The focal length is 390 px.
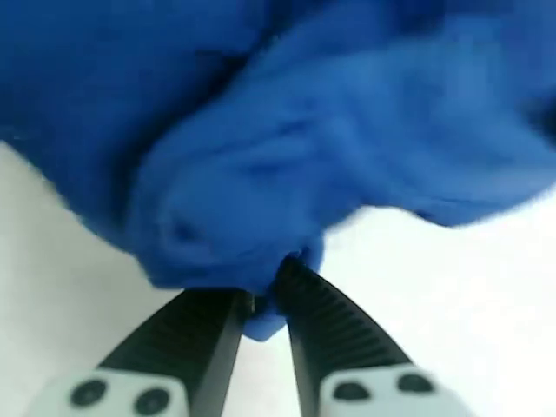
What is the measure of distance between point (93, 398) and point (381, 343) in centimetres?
5.9

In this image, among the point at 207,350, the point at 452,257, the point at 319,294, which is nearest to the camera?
the point at 207,350

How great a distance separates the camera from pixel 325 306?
103 millimetres

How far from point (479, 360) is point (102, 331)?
144 millimetres

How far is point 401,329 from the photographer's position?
0.144m

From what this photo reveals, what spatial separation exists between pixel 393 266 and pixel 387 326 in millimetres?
24

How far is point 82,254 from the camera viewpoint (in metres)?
0.142

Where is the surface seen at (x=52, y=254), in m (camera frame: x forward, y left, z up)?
(0.142, 0.085, -0.017)

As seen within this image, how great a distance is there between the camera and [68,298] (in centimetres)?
14.8

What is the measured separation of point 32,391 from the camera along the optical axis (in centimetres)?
16.3

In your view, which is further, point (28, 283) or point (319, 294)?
point (28, 283)

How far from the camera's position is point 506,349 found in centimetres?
14.5

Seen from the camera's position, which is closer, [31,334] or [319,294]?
[319,294]

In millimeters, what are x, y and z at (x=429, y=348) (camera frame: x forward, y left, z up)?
(146, -53, -52)

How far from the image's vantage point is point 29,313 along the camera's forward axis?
150 millimetres

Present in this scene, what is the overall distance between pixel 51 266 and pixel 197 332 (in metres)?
0.083

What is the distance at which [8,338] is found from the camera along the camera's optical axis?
0.506ft
